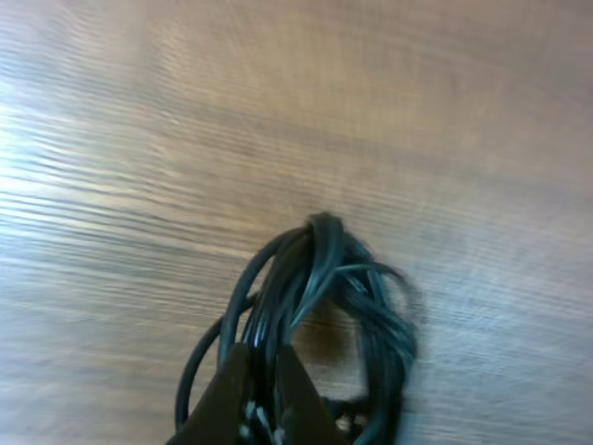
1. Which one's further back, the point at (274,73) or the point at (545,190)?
the point at (545,190)
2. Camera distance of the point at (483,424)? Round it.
19 cm
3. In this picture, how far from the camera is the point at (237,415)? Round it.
6 cm
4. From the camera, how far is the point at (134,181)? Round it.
15 cm
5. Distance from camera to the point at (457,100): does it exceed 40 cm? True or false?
false
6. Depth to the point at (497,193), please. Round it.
19 cm
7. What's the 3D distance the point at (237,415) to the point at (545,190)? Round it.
20 cm
